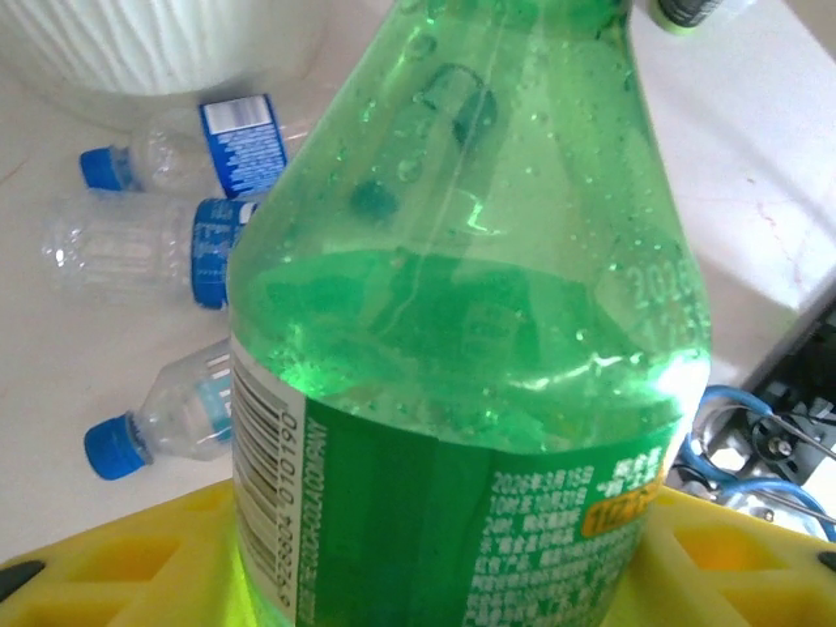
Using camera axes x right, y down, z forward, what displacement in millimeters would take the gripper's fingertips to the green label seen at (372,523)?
[-6, -14, -43]
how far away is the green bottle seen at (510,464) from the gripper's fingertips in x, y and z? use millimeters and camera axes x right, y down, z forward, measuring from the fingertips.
[7, -21, -47]
